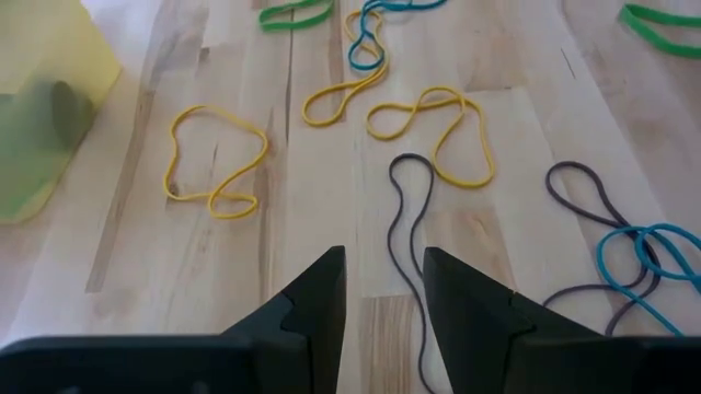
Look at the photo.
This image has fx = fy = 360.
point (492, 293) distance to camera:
74mm
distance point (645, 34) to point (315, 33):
254mm
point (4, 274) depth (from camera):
239mm
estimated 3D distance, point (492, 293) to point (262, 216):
182mm
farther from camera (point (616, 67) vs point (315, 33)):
point (315, 33)
